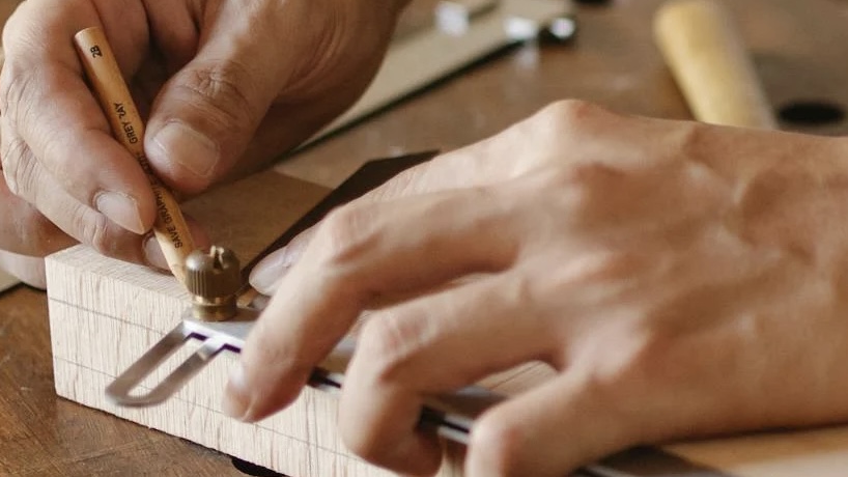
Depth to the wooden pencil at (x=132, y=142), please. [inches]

24.2in from the camera.

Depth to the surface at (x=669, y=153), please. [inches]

21.1in from the camera.

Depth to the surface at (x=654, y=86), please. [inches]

33.1in from the camera.

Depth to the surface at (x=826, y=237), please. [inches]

20.7in from the camera.

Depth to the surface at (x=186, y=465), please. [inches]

23.1in from the camera.

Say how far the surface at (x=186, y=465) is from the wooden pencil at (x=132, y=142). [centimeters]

About 9.6cm apart.

